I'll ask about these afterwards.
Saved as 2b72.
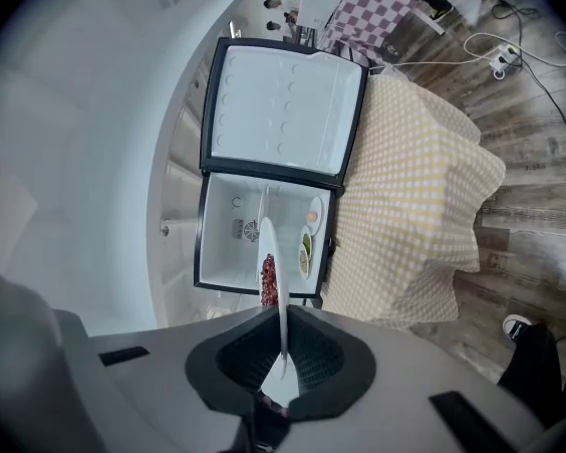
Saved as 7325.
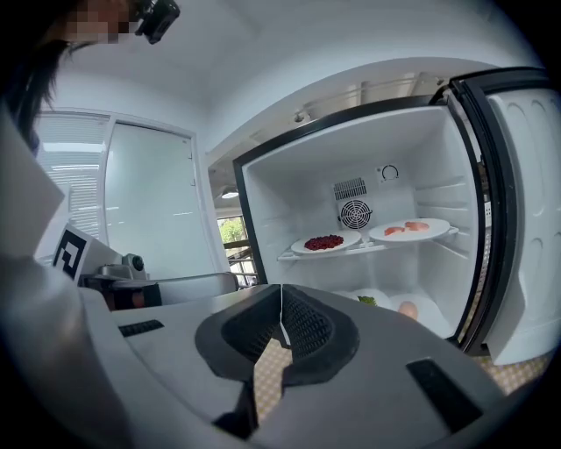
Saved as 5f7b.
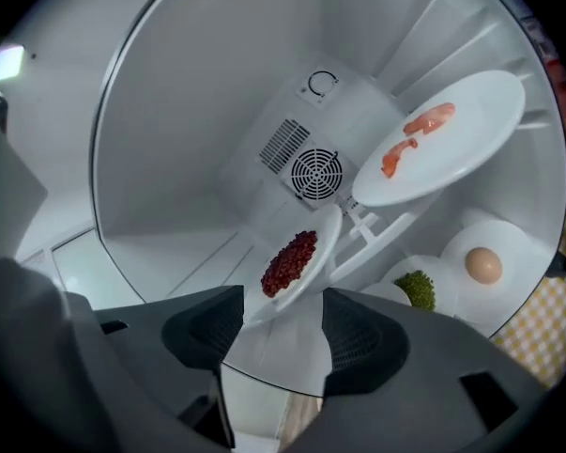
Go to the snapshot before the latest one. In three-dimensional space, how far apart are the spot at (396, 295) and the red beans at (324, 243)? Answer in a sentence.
The vector from the spot at (396, 295) to the red beans at (324, 243) has a length of 27.7 centimetres.

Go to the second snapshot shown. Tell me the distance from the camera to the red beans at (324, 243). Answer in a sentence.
In camera coordinates, the red beans at (324, 243) have a depth of 26.6 centimetres.

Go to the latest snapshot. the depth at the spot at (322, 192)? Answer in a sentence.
The z-distance from the camera to the spot at (322, 192) is 22.1 centimetres.

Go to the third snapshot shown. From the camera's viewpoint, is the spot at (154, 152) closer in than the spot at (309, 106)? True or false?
True.

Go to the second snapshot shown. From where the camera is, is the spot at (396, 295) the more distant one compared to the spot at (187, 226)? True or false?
False.

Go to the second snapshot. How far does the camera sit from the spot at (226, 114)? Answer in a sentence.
The distance between the lens and the spot at (226, 114) is 129.8 centimetres.

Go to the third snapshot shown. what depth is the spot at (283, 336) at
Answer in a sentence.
Relative to the camera, the spot at (283, 336) sits at a depth of 17.3 centimetres.

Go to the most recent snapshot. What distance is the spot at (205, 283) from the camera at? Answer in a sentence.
The spot at (205, 283) appears at a camera distance of 16.1 centimetres.

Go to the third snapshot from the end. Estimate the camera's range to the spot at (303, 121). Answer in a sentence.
From where the picture was taken, the spot at (303, 121) is about 38.7 centimetres away.

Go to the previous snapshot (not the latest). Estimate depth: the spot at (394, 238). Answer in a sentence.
Relative to the camera, the spot at (394, 238) sits at a depth of 17.3 centimetres.

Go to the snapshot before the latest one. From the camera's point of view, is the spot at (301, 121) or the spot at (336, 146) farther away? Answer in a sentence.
Ranking the spot at (336, 146) and the spot at (301, 121) by depth, the farther comes out as the spot at (301, 121).

